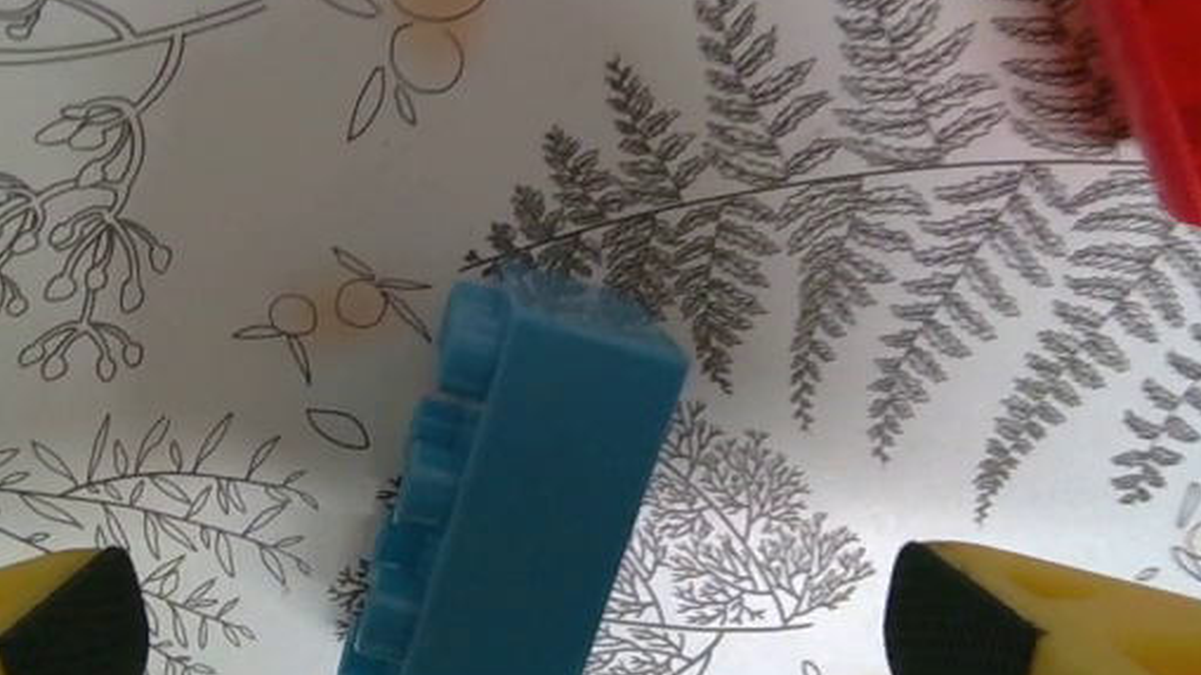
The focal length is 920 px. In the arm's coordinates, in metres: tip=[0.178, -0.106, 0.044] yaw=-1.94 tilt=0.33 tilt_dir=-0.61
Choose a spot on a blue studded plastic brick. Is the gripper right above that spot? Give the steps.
Blue studded plastic brick: at (513, 544)
Going straight down, the gripper lands at: (511, 574)
Gap right in the image ≈ 0.000 m
Gap up in the image ≈ 0.003 m
Image right, in the arm's axes = (cos(yaw), sin(yaw)) = (cos(-1.94), sin(-1.94)) = (-0.361, -0.933)
Image up, in the arm's axes = (-sin(yaw), cos(yaw)) = (0.933, -0.361)
Move = gap right · image right + gap up · image up = 0.000 · (-0.361, -0.933) + 0.003 · (0.933, -0.361) = (0.003, -0.001) m
Target = tip + move = (0.178, -0.106) + (0.003, -0.001) = (0.181, -0.107) m
Distance to move = √(0.003² + (-0.001)²) = 0.003 m
Lined up (within 0.02 m)? 0.003 < 0.02, so yes
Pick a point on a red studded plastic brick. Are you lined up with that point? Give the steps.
Red studded plastic brick: at (1176, 41)
Going straight down, the gripper lands at: (511, 574)
Gap right in the image ≈ 0.075 m
Gap up in the image ≈ 0.055 m
Image right, in the arm's axes = (cos(yaw), sin(yaw)) = (cos(-1.94), sin(-1.94)) = (-0.361, -0.933)
Image up, in the arm's axes = (-sin(yaw), cos(yaw)) = (0.933, -0.361)
Move = gap right · image right + gap up · image up = 0.075 · (-0.361, -0.933) + 0.055 · (0.933, -0.361) = (0.024, -0.090) m
Target = tip + move = (0.178, -0.106) + (0.024, -0.090) = (0.202, -0.196) m
Distance to move = √(0.024² + (-0.090)²) = 0.093 m
Lined up (within 0.02 m)? 0.093 ≥ 0.02, so no
